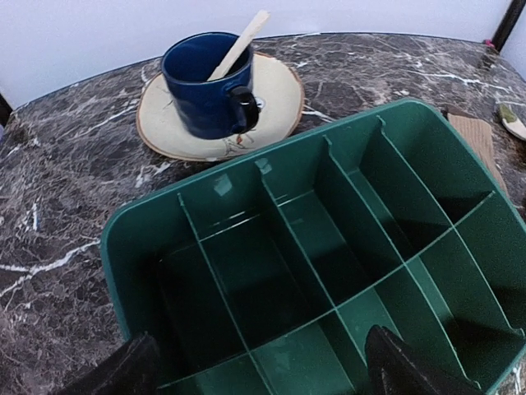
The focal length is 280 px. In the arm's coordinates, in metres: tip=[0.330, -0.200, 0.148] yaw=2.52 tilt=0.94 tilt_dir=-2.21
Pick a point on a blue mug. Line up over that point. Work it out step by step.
Blue mug: pixel (218, 109)
Going straight down, the gripper lands at: (258, 347)
Error right in the image ≈ -0.034 m
Error up in the image ≈ 0.197 m
Image right, in the arm's axes = (cos(yaw), sin(yaw)) = (cos(2.52), sin(2.52)) = (-0.813, 0.582)
Image up, in the arm's axes = (-sin(yaw), cos(yaw)) = (-0.582, -0.813)
Move = error right × image right + error up × image up = -0.034 × (-0.813, 0.582) + 0.197 × (-0.582, -0.813) = (-0.087, -0.180) m
New position = tip + move = (0.330, -0.200) + (-0.087, -0.180) = (0.243, -0.380) m
Distance to move = √((-0.087)² + (-0.180)²) = 0.200 m
Lined up before the move (within 0.02 m)? 0.200 ≥ 0.02, so no
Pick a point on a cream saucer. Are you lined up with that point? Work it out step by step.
Cream saucer: pixel (278, 86)
Going straight down, the gripper lands at: (258, 347)
Error right in the image ≈ 0.030 m
Error up in the image ≈ 0.281 m
Image right, in the arm's axes = (cos(yaw), sin(yaw)) = (cos(2.52), sin(2.52)) = (-0.813, 0.582)
Image up, in the arm's axes = (-sin(yaw), cos(yaw)) = (-0.582, -0.813)
Move = error right × image right + error up × image up = 0.030 × (-0.813, 0.582) + 0.281 × (-0.582, -0.813) = (-0.188, -0.211) m
New position = tip + move = (0.330, -0.200) + (-0.188, -0.211) = (0.142, -0.411) m
Distance to move = √((-0.188)² + (-0.211)²) = 0.283 m
Lined up (within 0.02 m)? 0.283 ≥ 0.02, so no
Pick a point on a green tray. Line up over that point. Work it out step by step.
Green tray: pixel (260, 267)
Going straight down, the gripper lands at: (258, 347)
Error right in the image ≈ 0.003 m
Error up in the image ≈ 0.070 m
Image right, in the arm's axes = (cos(yaw), sin(yaw)) = (cos(2.52), sin(2.52)) = (-0.813, 0.582)
Image up, in the arm's axes = (-sin(yaw), cos(yaw)) = (-0.582, -0.813)
Move = error right × image right + error up × image up = 0.003 × (-0.813, 0.582) + 0.070 × (-0.582, -0.813) = (-0.043, -0.055) m
New position = tip + move = (0.330, -0.200) + (-0.043, -0.055) = (0.287, -0.255) m
Distance to move = √((-0.043)² + (-0.055)²) = 0.070 m
Lined up before the move (within 0.02 m)? 0.070 ≥ 0.02, so no
